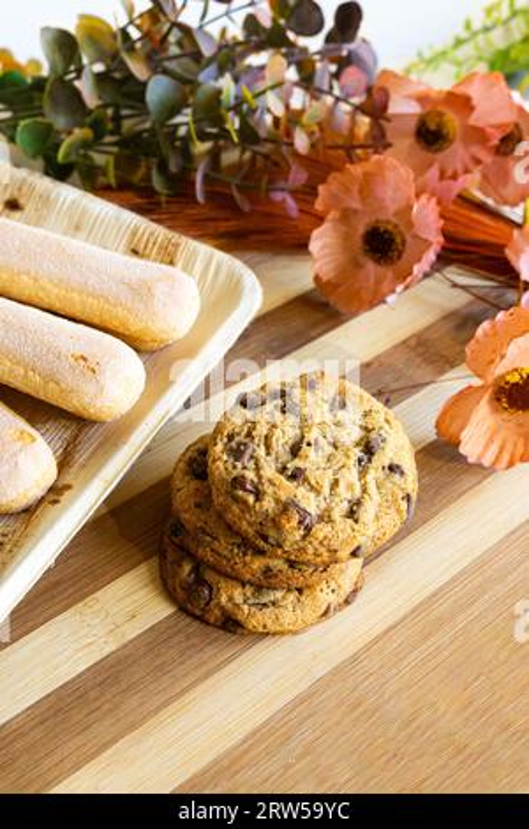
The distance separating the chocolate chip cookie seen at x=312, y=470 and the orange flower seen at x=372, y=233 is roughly 14.0 cm.
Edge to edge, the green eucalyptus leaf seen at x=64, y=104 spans 2.0 cm.
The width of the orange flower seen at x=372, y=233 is 6.0 cm.
